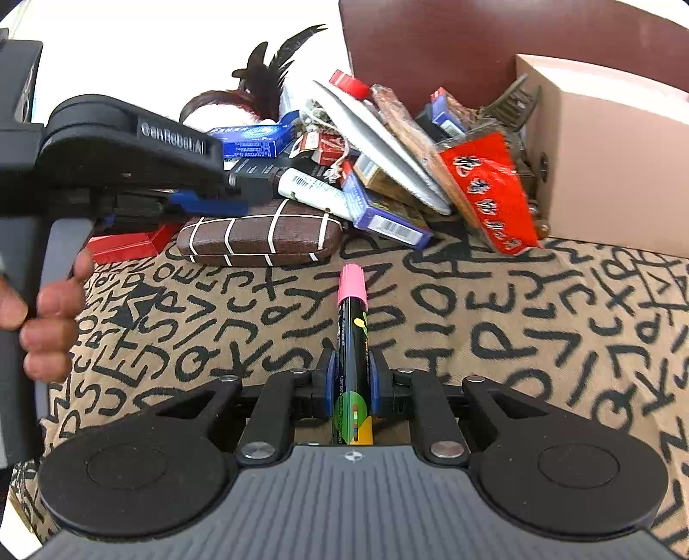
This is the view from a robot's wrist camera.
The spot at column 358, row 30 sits 14 inches from the camera.
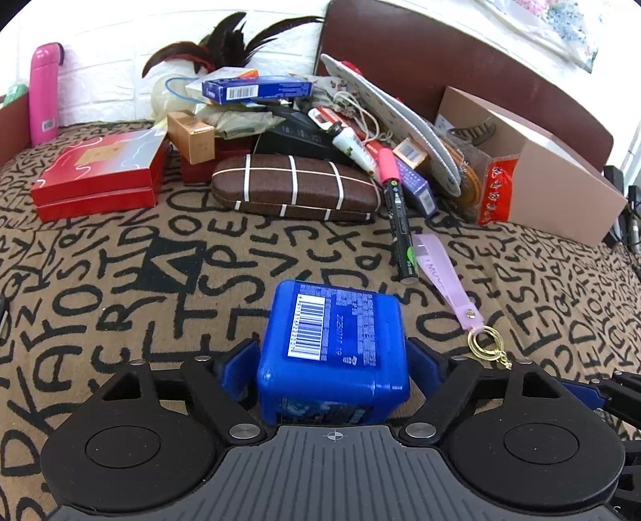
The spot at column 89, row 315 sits 6 inches from the camera.
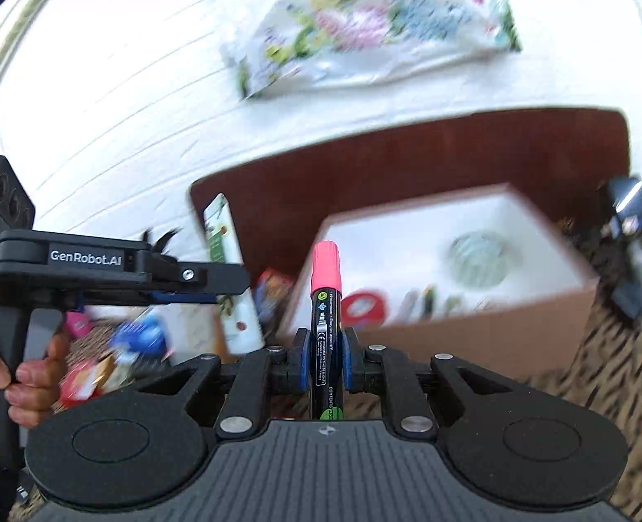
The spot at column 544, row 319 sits 8 inches from the camera.
